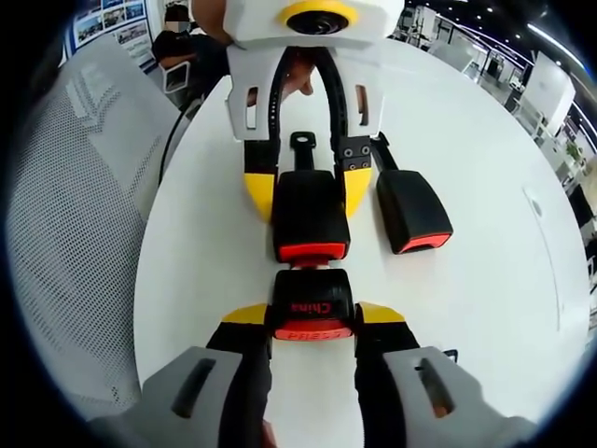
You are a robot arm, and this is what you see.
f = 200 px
Which is nearer to us in this shot, pixel [325, 354] or pixel [256, 247]? Return JSON.
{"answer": "pixel [325, 354]"}
What's the depth of pixel [457, 269] in this frame (millimetres)? Return JSON.
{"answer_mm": 144}
Report the depth value at pixel [357, 333]. Measure in millimetres. Return JSON.
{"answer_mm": 86}
Can you tell me whether pixel [406, 140] or pixel [200, 209] is closer to the camera? Return JSON.
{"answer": "pixel [200, 209]"}
distance from camera to pixel [360, 181] (millimetres)? Return JSON.
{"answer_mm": 137}
